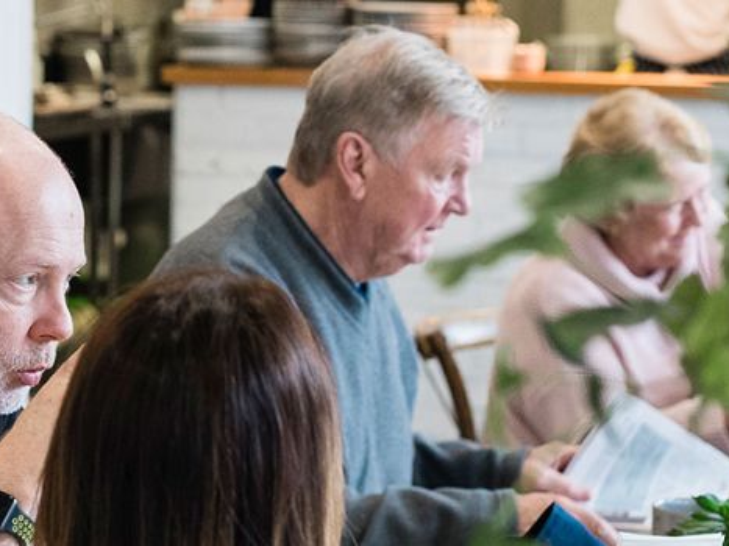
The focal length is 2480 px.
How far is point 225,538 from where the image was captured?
1.58 meters

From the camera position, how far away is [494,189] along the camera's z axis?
6.41 m

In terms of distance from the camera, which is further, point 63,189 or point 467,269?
point 63,189

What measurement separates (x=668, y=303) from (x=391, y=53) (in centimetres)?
237

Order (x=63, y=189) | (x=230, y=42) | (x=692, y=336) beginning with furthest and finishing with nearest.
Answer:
(x=230, y=42) → (x=63, y=189) → (x=692, y=336)

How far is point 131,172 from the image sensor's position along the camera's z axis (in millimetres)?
8757

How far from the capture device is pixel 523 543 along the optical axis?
24.3 inches

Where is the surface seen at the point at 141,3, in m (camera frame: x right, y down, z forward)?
(-0.87, -1.06, 9.68)

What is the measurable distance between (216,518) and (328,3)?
5113 millimetres

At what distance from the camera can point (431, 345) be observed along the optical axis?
386 cm

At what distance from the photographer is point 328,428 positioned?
164 cm

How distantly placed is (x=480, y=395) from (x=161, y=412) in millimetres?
4880

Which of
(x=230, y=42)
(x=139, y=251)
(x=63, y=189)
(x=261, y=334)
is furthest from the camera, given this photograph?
(x=139, y=251)

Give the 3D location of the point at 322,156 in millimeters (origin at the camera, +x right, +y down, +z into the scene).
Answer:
(-50, -138, 2949)

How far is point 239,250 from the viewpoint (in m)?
2.83

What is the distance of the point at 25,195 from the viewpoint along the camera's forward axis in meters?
1.97

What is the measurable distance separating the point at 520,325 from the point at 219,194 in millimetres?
4265

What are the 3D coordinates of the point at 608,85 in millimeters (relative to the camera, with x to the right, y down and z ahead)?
(611, -477, 6421)

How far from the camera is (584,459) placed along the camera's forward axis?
274cm

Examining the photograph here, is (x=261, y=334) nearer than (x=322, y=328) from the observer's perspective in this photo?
Yes

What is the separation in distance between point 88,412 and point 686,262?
2291 millimetres
